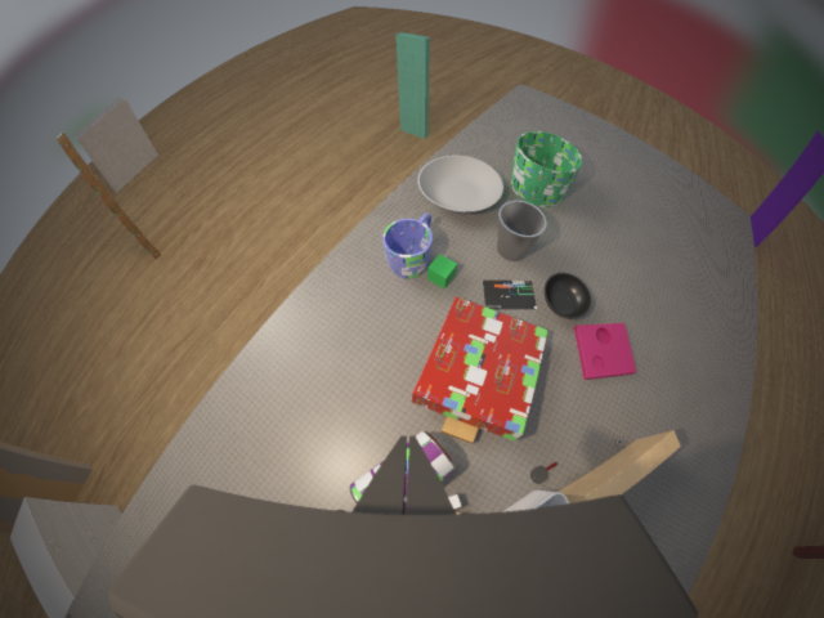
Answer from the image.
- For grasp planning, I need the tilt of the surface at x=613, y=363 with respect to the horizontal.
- 0 deg
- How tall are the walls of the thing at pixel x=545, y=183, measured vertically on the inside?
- 10 centimetres
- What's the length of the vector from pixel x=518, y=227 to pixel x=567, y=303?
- 16 centimetres
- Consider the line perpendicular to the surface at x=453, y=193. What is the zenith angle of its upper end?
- 0 deg
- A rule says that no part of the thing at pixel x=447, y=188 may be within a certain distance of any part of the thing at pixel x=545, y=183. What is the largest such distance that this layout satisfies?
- 3 centimetres
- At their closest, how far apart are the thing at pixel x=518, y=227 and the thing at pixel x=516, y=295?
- 4 centimetres
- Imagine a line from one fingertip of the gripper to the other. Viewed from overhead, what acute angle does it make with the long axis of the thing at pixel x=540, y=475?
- 27 deg
